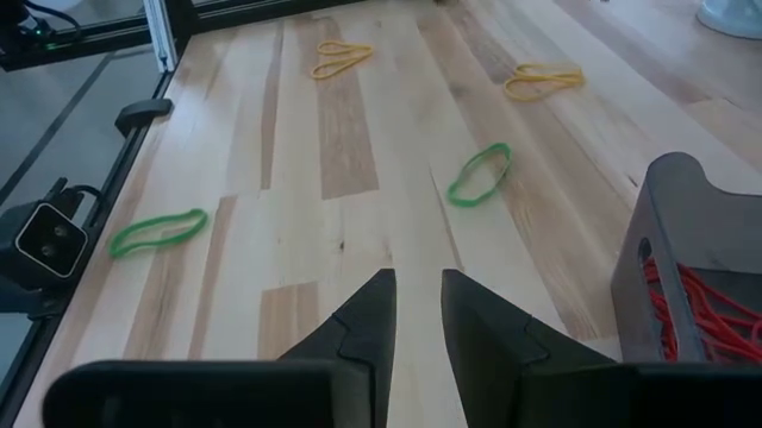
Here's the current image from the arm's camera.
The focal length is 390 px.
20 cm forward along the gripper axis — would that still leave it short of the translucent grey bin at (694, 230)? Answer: No.
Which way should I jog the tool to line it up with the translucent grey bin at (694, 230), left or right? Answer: right
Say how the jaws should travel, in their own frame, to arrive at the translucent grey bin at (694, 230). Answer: Right by 15.9 cm, down by 2.4 cm, forward by 9.8 cm.
